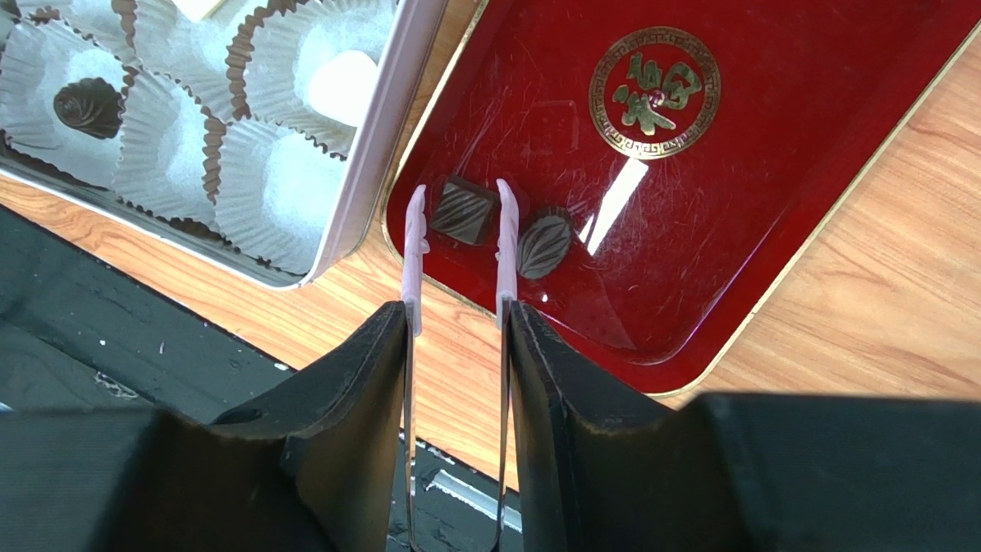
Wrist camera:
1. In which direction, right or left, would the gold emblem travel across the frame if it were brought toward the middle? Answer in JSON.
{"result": "left"}
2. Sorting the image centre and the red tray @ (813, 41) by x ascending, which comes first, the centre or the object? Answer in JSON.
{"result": "the centre"}
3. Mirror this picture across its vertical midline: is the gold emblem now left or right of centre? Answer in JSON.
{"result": "left"}
